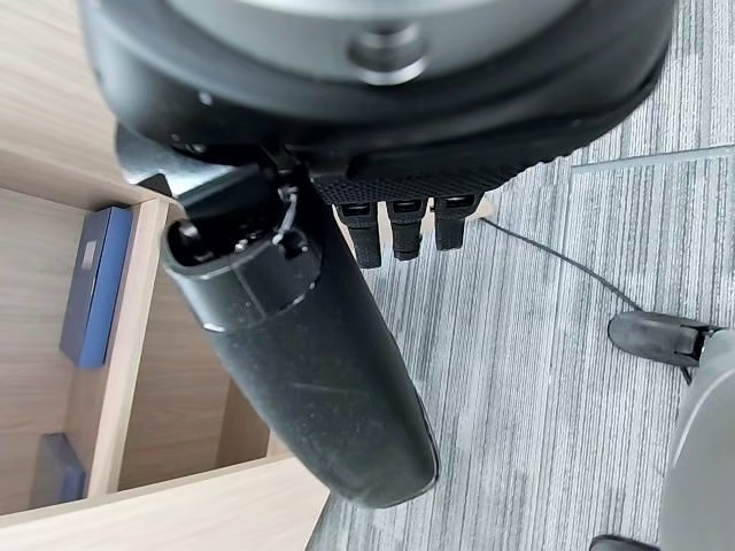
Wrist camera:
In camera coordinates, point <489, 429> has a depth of 640 mm.
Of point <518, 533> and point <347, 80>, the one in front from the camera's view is point <347, 80>.
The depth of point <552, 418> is 582 mm.
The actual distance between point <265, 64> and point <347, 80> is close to 10 mm.
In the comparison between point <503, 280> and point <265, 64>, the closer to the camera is point <265, 64>.
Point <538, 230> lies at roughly 639 mm from the camera.
